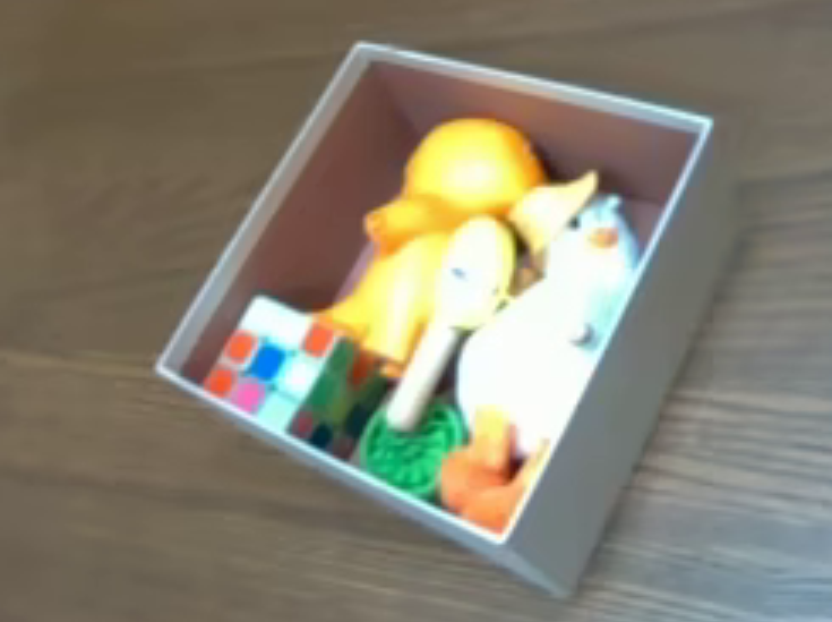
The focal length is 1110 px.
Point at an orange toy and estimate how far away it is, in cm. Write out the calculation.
Location: (480, 487)
Edge pixels: (460, 516), (511, 440)
Span in pixels = sqrt((511 - 460)**2 + (516 - 440)**2) = 92 px
Physical span ~ 3.8 cm
Depth = focal length * physical span / span in pixels = 1110 * 3.8 / 92 = 45.8 cm
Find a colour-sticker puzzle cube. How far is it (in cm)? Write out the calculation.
Location: (293, 375)
Edge pixels: (232, 339), (368, 417)
Span in pixels = sqrt((368 - 232)**2 + (417 - 339)**2) = 157 px
Physical span ~ 7.4 cm
Depth = focal length * physical span / span in pixels = 1110 * 7.4 / 157 = 52.3 cm
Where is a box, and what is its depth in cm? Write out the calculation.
Location: (300, 249)
Edge pixels: (277, 174), (670, 377)
Span in pixels = sqrt((670 - 277)**2 + (377 - 174)**2) = 442 px
Physical span ~ 20.7 cm
Depth = focal length * physical span / span in pixels = 1110 * 20.7 / 442 = 52.0 cm
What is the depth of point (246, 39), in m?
0.742
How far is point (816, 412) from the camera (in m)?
0.464
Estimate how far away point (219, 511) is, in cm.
56.1
